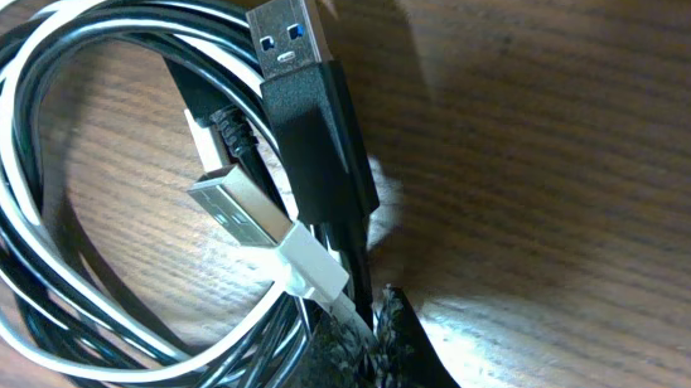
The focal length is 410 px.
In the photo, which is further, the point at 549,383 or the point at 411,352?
the point at 549,383

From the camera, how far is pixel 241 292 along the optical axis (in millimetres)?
116

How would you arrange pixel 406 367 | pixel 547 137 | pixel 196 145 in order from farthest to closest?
pixel 196 145 → pixel 547 137 → pixel 406 367

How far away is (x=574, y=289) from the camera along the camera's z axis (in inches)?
3.55

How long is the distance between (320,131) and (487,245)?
1.81 inches

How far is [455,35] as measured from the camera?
0.085 meters

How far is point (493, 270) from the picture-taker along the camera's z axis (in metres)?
0.094

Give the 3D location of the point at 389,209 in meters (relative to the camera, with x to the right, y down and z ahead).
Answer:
(0.011, 0.004, 0.098)

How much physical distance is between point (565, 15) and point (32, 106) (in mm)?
129

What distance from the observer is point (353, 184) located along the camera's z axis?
8.3cm

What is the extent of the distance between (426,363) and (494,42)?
64 mm

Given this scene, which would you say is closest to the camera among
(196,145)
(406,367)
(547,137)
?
(406,367)

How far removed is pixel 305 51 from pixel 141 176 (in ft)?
0.212

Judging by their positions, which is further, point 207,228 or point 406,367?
point 207,228

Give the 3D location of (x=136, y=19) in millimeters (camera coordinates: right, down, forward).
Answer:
(-46, -39, 91)

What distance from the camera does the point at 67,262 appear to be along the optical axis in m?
0.132

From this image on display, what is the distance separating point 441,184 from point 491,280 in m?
0.026

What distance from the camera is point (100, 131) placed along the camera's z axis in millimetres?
116

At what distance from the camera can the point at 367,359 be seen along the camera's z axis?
0.229 feet

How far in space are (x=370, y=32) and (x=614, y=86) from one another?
5.1cm

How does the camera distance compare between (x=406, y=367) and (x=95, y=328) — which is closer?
(x=406, y=367)

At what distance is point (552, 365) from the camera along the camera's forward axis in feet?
0.314

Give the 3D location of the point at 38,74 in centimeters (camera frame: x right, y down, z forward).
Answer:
(-7.7, -3.0, 10.4)
